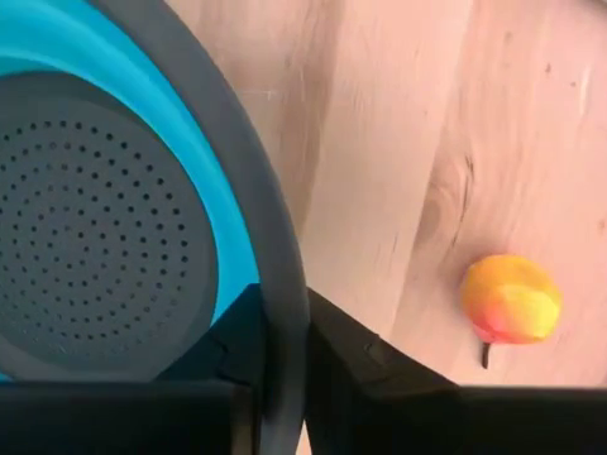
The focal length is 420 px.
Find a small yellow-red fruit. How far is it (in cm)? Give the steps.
Location: (510, 300)
Opposite edges: (496, 256), (527, 343)
Size in pixels = sqrt((527 - 496)**2 + (343 - 256)**2) = 92 px
True size ~ 3.1 cm
Depth = focal length * true size / size in pixels = 420 * 3.1 / 92 = 14.2 cm
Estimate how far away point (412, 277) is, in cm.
16.1
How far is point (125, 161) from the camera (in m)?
0.15
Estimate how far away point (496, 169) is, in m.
0.15
